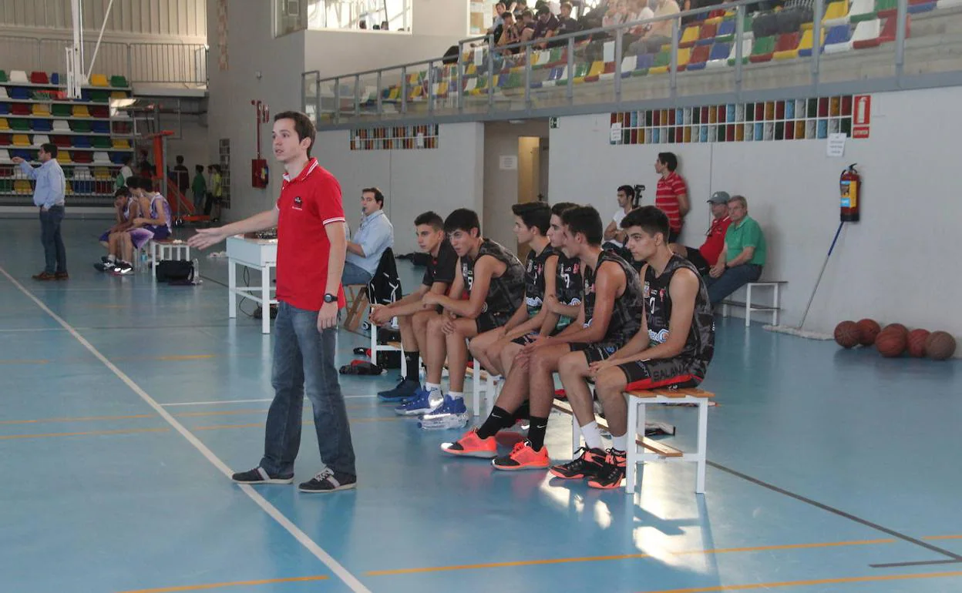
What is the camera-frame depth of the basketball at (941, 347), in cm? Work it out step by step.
Edge pixels: (925, 345), (957, 345)
Actual size across the view: about 27.4 cm
Apparent size = 957 - 925 = 32 px
Focal length: about 1120 px
Depth = focal length * actual size / apparent size = 1120 * 27.4 / 32 = 959.0 cm
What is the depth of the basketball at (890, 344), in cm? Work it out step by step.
Edge pixels: (874, 343), (906, 343)
Actual size across the view: about 28.2 cm
Apparent size = 906 - 874 = 32 px
Depth = focal length * actual size / apparent size = 1120 * 28.2 / 32 = 987.0 cm
